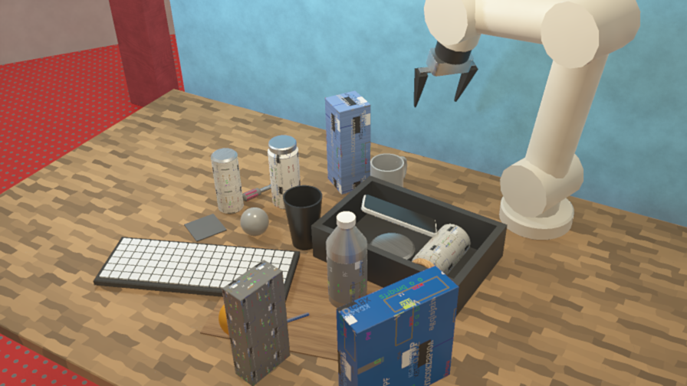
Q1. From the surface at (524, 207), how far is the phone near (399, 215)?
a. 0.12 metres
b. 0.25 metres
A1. b

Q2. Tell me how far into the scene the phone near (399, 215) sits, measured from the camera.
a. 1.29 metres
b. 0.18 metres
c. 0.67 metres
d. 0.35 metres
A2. a

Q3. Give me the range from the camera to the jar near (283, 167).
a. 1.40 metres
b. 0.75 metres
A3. a

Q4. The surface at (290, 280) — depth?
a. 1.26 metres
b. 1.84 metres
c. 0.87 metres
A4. a

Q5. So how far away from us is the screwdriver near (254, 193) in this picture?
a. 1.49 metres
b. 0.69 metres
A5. a

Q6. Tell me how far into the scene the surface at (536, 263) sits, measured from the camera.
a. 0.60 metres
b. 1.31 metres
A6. b

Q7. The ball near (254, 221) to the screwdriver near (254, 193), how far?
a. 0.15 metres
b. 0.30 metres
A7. a

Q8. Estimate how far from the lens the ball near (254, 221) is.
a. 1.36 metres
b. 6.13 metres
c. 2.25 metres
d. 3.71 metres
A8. a

